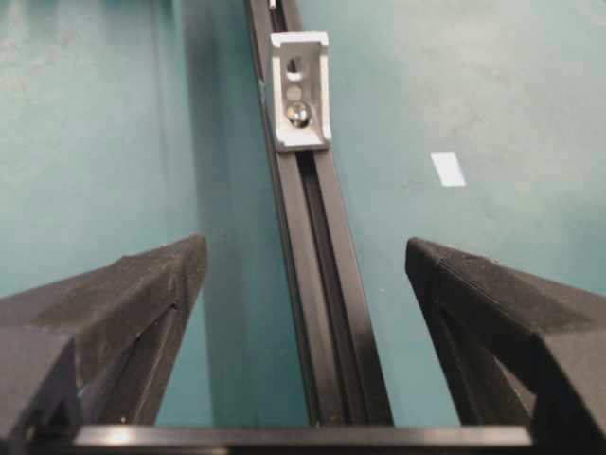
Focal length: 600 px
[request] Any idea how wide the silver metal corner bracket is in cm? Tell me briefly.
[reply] I'd say 2.2 cm.
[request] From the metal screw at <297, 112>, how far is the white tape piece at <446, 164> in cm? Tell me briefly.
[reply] approx 8.2 cm
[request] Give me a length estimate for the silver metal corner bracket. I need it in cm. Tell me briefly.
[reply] Roughly 3.8 cm.
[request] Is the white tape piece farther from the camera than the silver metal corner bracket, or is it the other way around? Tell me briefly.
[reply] The white tape piece is the farther one.
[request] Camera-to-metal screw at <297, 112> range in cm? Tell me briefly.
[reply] It's about 20.9 cm away.
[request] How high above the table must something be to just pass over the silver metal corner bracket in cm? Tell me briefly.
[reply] Its top is 6.3 cm up.
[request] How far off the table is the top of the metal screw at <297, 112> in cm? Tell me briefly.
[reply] It reaches 4.2 cm.
